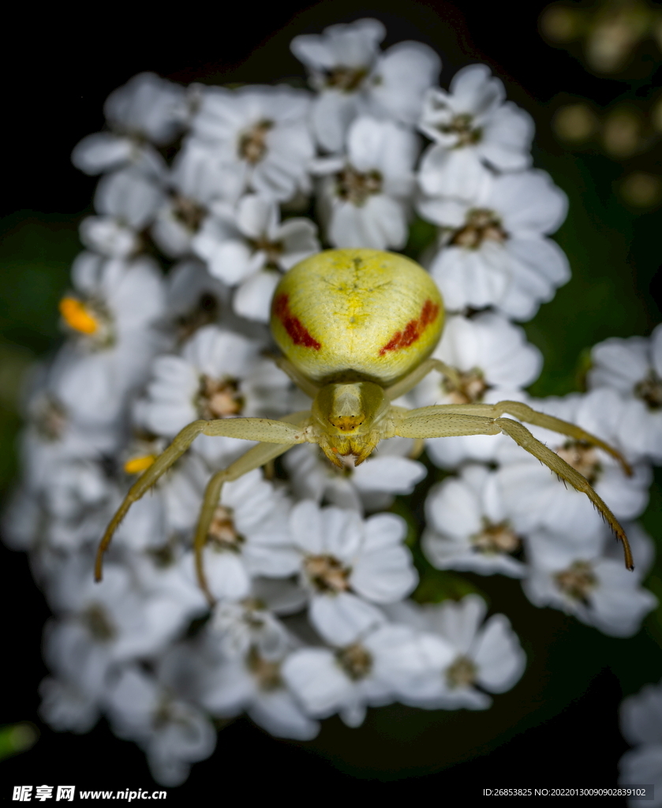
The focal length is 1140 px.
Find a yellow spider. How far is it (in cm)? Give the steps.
Position in the image: (357, 379)
Opposite edges: (131, 488), (616, 451)
Span in the image = sqrt((616 - 131)^2 + (488 - 451)^2) = 486 px
Actual span ≈ 1.9 cm
Depth = focal length * actual span / span in the image = 1140 * 1.9 / 486 = 4.5 cm
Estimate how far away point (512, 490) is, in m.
0.047
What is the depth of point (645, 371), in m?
0.048
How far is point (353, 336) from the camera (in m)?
0.044
